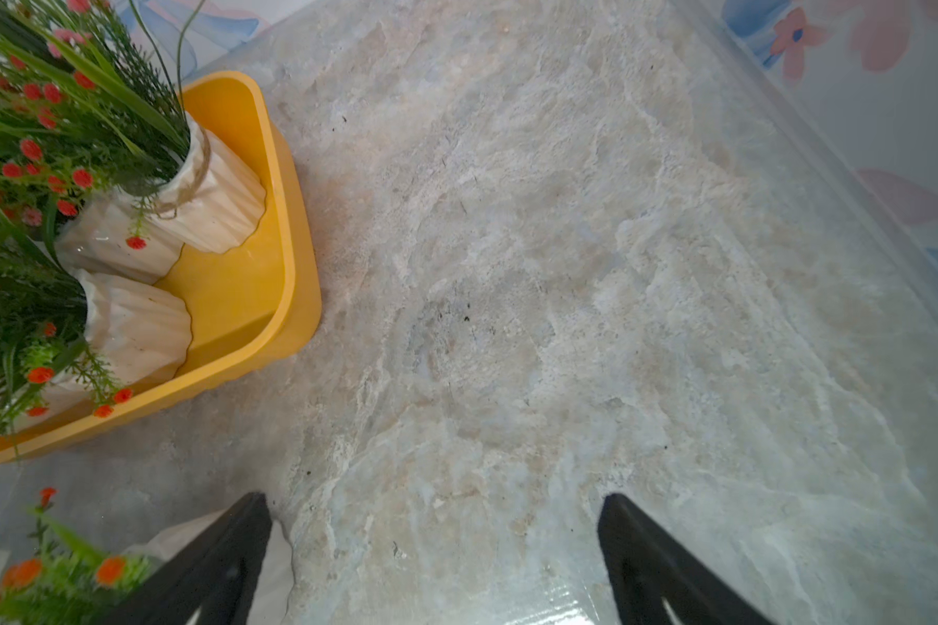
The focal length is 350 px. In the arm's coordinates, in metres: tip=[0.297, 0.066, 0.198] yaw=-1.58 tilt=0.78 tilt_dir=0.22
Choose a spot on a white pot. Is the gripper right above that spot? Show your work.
White pot: at (211, 202)
Spot straight below the gripper: (494, 457)
Gap right in the picture ≈ -0.236 m
Gap up in the picture ≈ 0.196 m
Picture right, in the arm's axes = (cos(yaw), sin(yaw)) = (cos(-1.58), sin(-1.58)) = (-0.009, -1.000)
Picture up, in the arm's axes = (-sin(yaw), cos(yaw)) = (1.000, -0.009)
Move = gap right * picture right + gap up * picture up = -0.236 * (-0.009, -1.000) + 0.196 * (1.000, -0.009) = (0.198, 0.234) m
New position = tip + move = (0.297, 0.066) + (0.198, 0.234) = (0.495, 0.300) m
Length of the move = sqrt(0.198^2 + 0.234^2) = 0.307 m
Lined up (within 0.02 m)? 0.307 >= 0.02, so no
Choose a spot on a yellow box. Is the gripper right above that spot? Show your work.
Yellow box: at (249, 291)
Spot straight below the gripper: (494, 457)
Gap right in the picture ≈ -0.235 m
Gap up in the picture ≈ 0.139 m
Picture right, in the arm's axes = (cos(yaw), sin(yaw)) = (cos(-1.58), sin(-1.58)) = (-0.009, -1.000)
Picture up, in the arm's axes = (-sin(yaw), cos(yaw)) = (1.000, -0.009)
Move = gap right * picture right + gap up * picture up = -0.235 * (-0.009, -1.000) + 0.139 * (1.000, -0.009) = (0.141, 0.234) m
New position = tip + move = (0.297, 0.066) + (0.141, 0.234) = (0.438, 0.300) m
Length of the move = sqrt(0.141^2 + 0.234^2) = 0.273 m
Lined up (within 0.02 m)? 0.273 >= 0.02, so no
